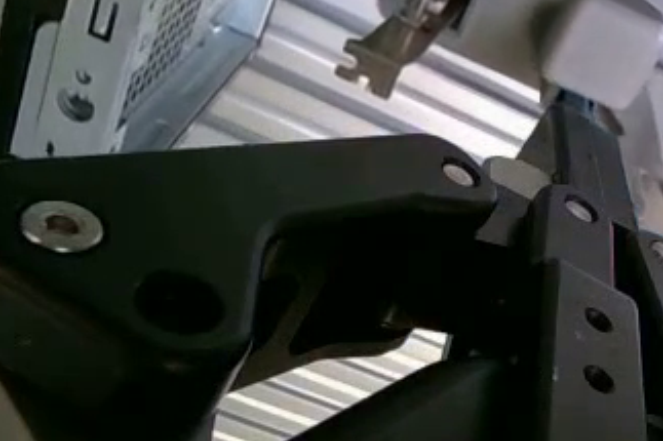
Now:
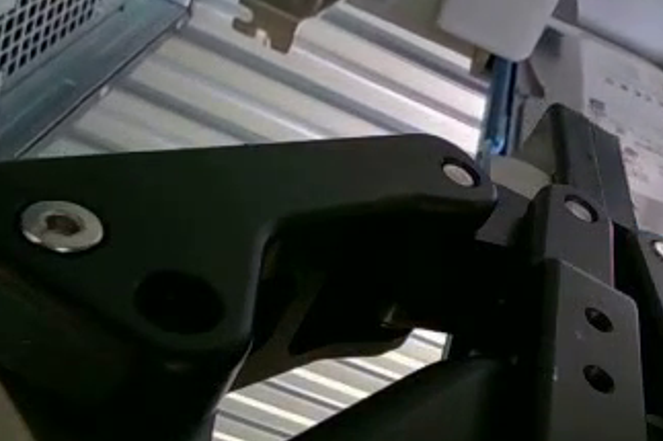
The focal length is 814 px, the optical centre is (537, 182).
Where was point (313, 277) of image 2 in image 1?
on the gripper
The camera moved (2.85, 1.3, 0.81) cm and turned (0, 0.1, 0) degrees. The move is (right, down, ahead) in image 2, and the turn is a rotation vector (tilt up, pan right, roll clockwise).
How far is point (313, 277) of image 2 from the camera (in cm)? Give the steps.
Match in image 1: it moves with the camera, so can't triangulate
Depth ~ 9.7 cm
